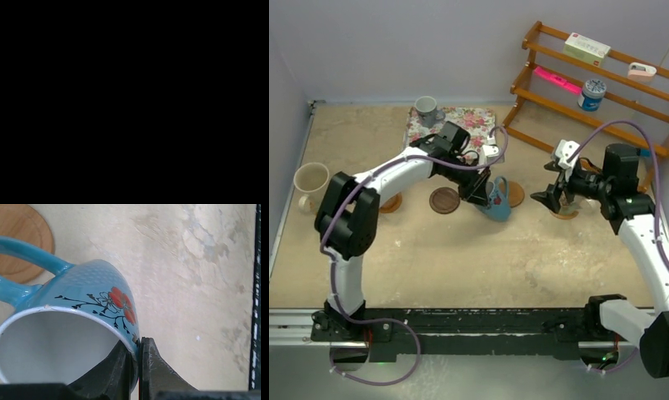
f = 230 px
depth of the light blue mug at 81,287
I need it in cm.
Somewhere near 12.8 centimeters.

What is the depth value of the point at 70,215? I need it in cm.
Approximately 26.3 centimeters.

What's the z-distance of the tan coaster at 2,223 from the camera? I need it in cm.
I'd estimate 23.7 centimeters.

